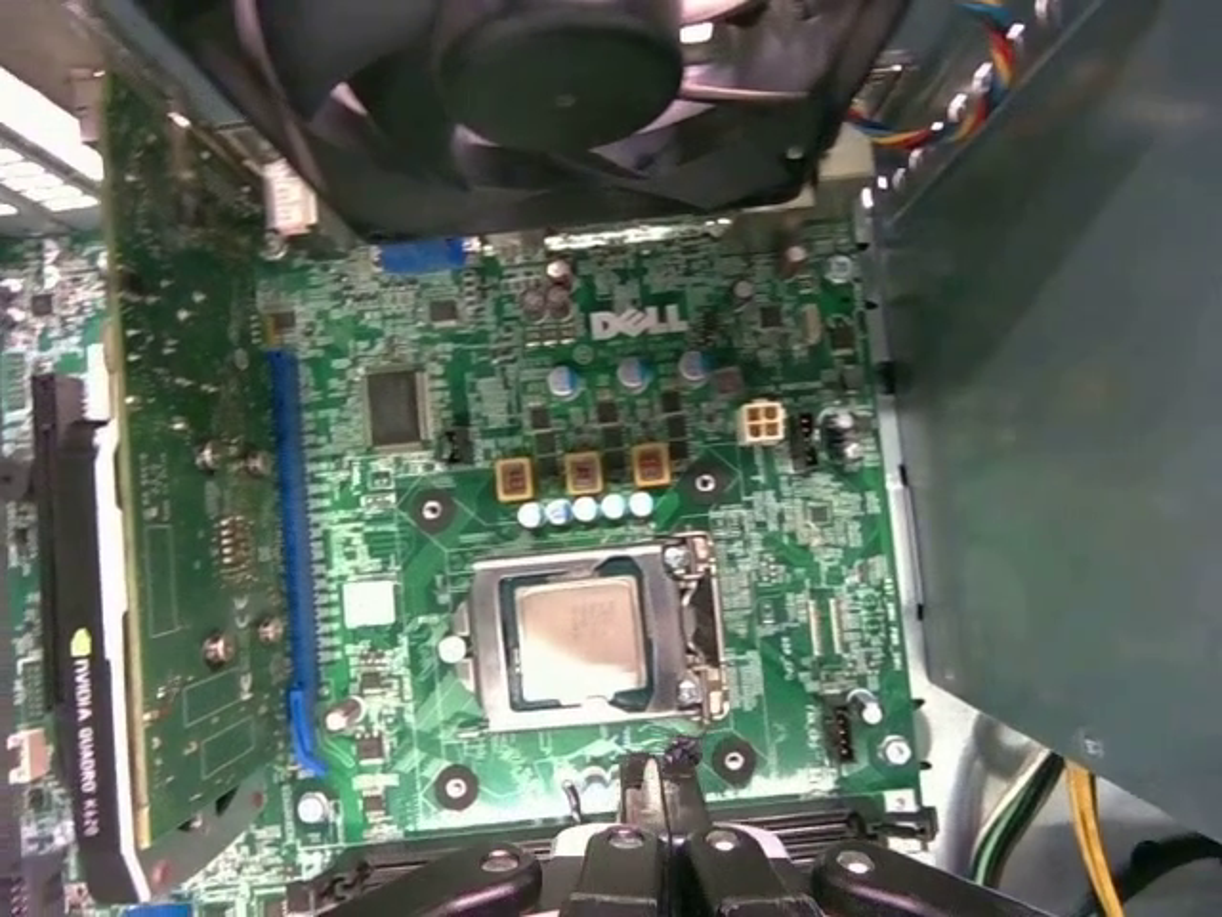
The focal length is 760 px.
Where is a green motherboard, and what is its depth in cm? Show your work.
Location: (583, 501)
Edge pixels: (132, 509), (874, 394)
Span in pixels = √((874 − 132)² + (509 − 394)²) = 751 px
Actual span ≈ 17.9 cm
Depth = focal length × actual span / span in pixels = 760 × 17.9 / 751 = 18.1 cm
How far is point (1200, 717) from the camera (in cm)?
11.1
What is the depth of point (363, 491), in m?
0.209
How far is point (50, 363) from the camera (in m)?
0.212
